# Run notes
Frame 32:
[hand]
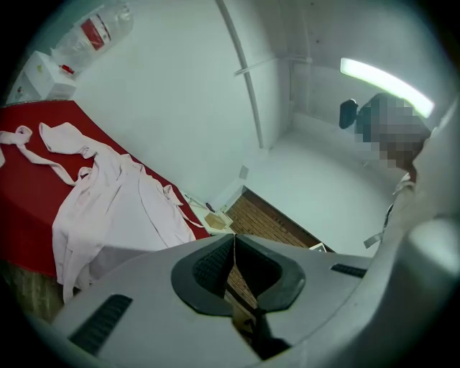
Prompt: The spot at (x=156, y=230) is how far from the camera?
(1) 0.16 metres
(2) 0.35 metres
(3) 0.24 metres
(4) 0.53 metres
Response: (2) 0.35 metres

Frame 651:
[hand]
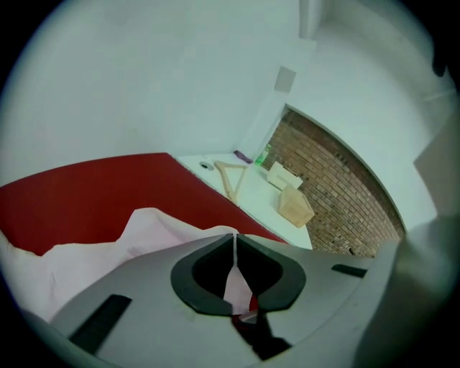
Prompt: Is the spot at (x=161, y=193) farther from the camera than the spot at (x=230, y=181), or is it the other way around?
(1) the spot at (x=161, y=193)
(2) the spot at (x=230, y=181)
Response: (2) the spot at (x=230, y=181)

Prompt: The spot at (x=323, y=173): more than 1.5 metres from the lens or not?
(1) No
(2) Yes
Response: (1) No

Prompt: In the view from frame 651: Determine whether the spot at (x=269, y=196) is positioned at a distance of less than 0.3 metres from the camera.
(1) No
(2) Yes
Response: (1) No

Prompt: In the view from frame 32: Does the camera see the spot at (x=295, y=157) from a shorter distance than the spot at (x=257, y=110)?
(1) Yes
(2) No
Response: (2) No

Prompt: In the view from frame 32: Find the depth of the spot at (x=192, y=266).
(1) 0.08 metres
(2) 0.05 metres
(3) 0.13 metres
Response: (2) 0.05 metres

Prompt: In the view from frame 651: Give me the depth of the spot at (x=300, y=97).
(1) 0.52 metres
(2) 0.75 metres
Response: (2) 0.75 metres

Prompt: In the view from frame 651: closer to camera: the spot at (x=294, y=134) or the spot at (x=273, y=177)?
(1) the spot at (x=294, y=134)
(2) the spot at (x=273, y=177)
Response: (2) the spot at (x=273, y=177)

